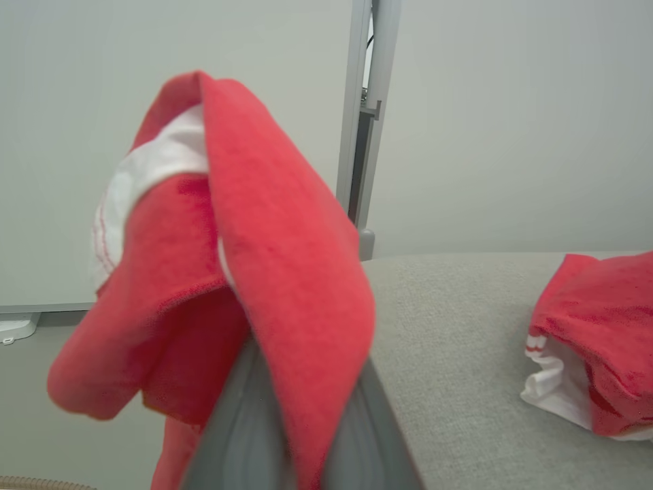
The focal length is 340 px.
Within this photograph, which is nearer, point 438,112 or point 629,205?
point 438,112

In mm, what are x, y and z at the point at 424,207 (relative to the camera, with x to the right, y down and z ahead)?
(208, -81, 729)

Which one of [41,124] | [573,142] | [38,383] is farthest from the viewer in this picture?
[573,142]

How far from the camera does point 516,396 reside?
242 millimetres

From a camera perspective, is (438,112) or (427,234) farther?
(427,234)

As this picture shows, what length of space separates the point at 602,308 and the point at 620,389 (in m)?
0.05

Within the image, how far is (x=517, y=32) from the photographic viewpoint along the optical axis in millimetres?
581

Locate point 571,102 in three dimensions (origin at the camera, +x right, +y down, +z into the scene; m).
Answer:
(0.481, -0.281, 0.664)

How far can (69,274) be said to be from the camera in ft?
2.13

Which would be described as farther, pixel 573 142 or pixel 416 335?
pixel 573 142

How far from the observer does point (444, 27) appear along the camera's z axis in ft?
1.83

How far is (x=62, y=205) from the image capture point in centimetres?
58.1

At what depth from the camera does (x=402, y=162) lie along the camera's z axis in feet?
2.19

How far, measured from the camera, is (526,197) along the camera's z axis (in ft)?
2.50

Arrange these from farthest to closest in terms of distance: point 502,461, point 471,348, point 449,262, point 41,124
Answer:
point 41,124 > point 449,262 > point 471,348 > point 502,461

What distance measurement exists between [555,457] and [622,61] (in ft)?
2.55

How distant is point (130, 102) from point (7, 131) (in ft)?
0.71

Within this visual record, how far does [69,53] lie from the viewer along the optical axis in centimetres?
47.2

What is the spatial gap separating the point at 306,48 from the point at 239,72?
0.383 feet

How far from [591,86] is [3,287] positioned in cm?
125.9

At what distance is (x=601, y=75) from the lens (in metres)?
0.65

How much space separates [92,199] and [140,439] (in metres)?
0.43

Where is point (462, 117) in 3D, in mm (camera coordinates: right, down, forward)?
(257, -243, 642)
